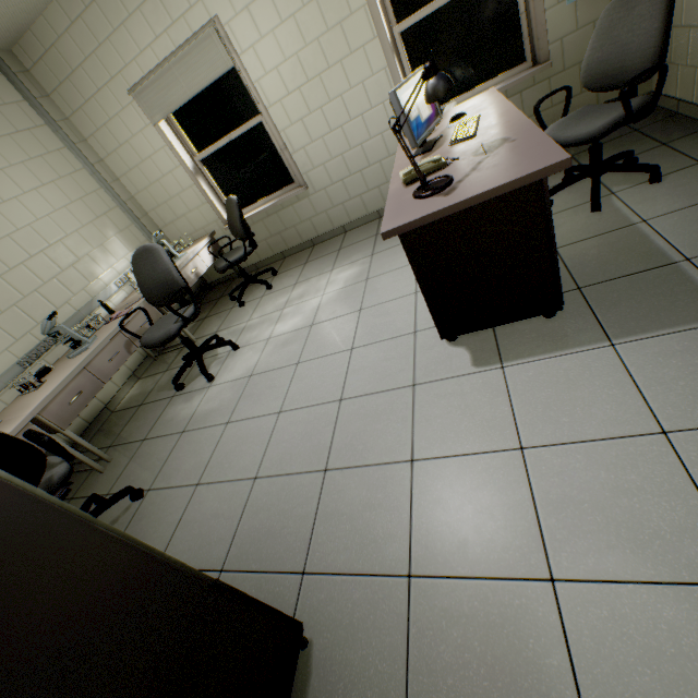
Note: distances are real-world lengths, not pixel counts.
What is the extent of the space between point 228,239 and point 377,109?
2.61m

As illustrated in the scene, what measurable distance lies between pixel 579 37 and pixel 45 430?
5725 millimetres

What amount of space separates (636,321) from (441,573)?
1.51m

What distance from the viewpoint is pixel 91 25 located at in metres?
3.59

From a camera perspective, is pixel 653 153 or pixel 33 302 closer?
pixel 653 153

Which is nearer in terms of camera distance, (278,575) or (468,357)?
(278,575)

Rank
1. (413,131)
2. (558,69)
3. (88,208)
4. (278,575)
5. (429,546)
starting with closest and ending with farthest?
(429,546) → (278,575) → (413,131) → (558,69) → (88,208)

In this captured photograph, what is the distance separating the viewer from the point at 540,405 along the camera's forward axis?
1635 millimetres

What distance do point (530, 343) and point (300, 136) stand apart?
11.5ft

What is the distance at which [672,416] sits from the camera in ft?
4.44

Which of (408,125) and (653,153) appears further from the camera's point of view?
(653,153)

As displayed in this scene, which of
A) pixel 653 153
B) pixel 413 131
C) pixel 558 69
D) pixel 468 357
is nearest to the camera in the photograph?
pixel 468 357

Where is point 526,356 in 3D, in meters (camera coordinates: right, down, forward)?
(0.95, 0.04, 1.87)

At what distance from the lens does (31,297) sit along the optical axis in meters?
3.46

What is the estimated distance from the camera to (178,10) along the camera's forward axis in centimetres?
340

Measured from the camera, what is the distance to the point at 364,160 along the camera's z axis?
159 inches

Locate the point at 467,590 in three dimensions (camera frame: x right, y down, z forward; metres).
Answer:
(0.42, 0.87, 1.25)

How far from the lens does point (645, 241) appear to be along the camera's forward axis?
2.08m

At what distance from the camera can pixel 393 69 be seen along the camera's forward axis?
135 inches

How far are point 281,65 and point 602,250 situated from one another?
11.5ft

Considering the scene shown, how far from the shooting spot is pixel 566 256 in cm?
230

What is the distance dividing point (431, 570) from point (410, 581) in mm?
91

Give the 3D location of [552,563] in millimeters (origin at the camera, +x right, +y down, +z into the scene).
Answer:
(698, 736, 1198)
